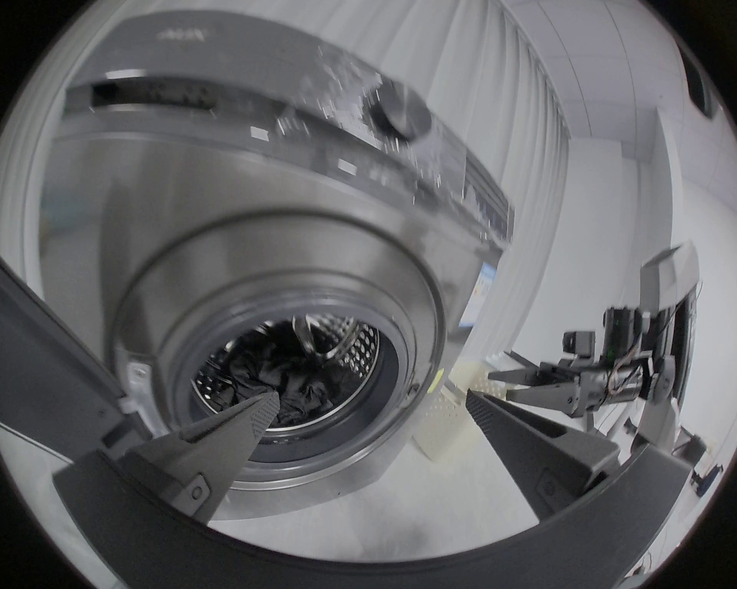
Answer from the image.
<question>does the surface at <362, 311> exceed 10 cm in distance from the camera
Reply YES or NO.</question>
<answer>YES.</answer>
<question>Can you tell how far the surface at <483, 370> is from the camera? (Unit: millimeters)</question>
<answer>838</answer>
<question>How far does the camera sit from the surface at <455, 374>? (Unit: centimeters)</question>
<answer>81.5</answer>
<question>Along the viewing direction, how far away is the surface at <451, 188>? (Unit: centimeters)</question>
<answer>18.7</answer>
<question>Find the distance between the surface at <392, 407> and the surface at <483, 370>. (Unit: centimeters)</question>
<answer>74.5</answer>
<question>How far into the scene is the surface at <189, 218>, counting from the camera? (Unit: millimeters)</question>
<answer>100</answer>
